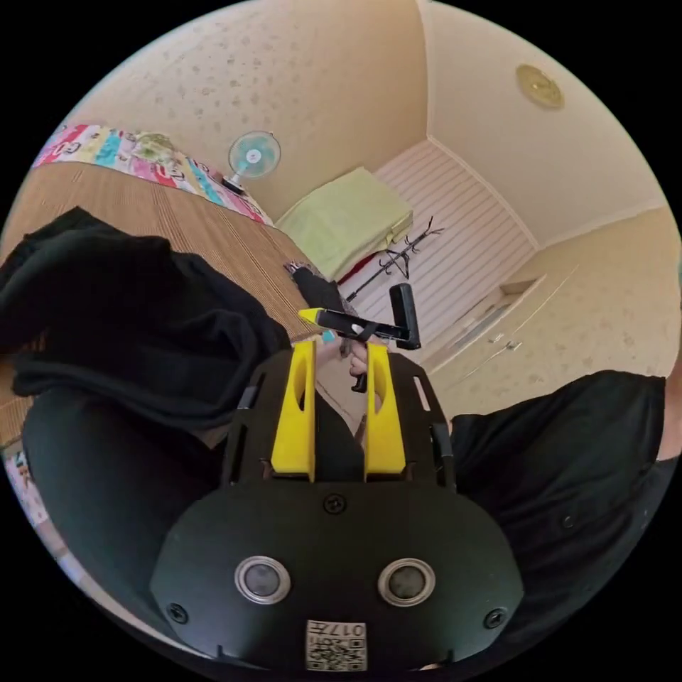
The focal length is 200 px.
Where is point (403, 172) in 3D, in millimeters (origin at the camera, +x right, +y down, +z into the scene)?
(780, -2347, 1990)

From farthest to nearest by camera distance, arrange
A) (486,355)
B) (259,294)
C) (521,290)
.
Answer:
(521,290) → (486,355) → (259,294)

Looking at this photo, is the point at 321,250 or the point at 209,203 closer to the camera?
the point at 209,203

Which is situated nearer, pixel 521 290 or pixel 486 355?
pixel 486 355

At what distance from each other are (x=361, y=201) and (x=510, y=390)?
7.365ft

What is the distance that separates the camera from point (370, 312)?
8.376 feet

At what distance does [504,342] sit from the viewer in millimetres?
1138

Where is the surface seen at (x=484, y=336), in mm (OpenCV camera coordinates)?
(1186, -108, 1473)

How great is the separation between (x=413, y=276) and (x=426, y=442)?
8.381ft

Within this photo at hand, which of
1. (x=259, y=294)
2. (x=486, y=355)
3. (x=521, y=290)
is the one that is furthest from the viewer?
(x=521, y=290)

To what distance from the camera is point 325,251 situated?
79.34 inches

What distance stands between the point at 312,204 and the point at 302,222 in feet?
0.80

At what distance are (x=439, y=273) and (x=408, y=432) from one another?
103.77 inches

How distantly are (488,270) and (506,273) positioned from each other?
0.30 metres

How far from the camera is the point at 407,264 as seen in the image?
7.302ft

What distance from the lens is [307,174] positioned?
1.62 m

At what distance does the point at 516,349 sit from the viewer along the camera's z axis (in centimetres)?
98.0

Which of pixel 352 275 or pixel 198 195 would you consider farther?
pixel 352 275

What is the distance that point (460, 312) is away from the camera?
7.539 ft

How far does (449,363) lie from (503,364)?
0.60m

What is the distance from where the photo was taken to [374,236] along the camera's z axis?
195.1 cm

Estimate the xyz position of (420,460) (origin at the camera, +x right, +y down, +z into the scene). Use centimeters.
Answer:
(2.7, 4.0, 6.2)

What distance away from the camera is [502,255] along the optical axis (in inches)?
79.41
